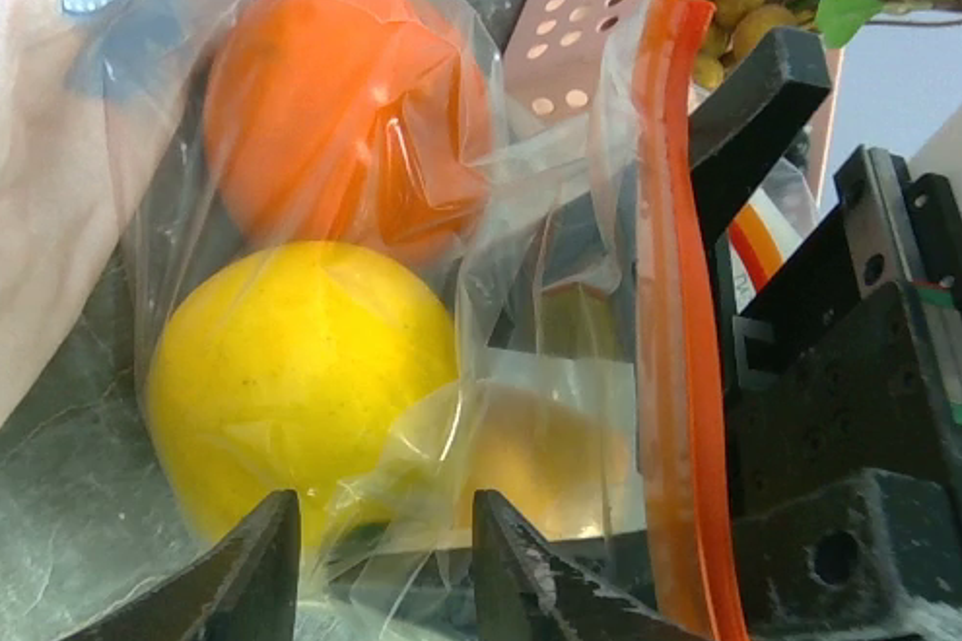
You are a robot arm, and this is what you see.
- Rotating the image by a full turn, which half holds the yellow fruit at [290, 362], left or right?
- Left
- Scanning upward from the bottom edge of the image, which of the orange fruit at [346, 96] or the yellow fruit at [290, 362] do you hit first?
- The yellow fruit
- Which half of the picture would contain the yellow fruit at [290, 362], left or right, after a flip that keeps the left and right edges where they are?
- Left
